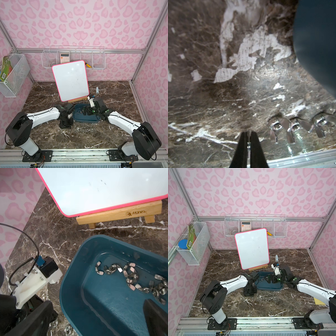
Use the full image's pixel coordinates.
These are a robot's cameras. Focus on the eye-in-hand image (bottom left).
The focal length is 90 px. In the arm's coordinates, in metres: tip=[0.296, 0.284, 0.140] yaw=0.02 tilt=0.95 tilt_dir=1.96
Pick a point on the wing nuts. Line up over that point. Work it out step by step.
Wing nuts: at (131, 278)
Where the gripper would land: (123, 300)
Error right in the image ≈ 0.022 m
Error up in the image ≈ 0.040 m
Image right, in the arm's axes = (cos(yaw), sin(yaw)) = (cos(0.02), sin(0.02)) = (1.000, 0.020)
Image up, in the arm's axes = (-sin(yaw), cos(yaw)) = (-0.020, 1.000)
Move = error right × image right + error up × image up = 0.022 × (1.000, 0.020) + 0.040 × (-0.020, 1.000) = (0.021, 0.040) m
New position = tip + move = (0.296, 0.284) + (0.021, 0.040) = (0.317, 0.324) m
Length of the move = √(0.021² + 0.040²) = 0.045 m
Lined up to begin with (within 0.02 m)? 0.045 ≥ 0.02, so no
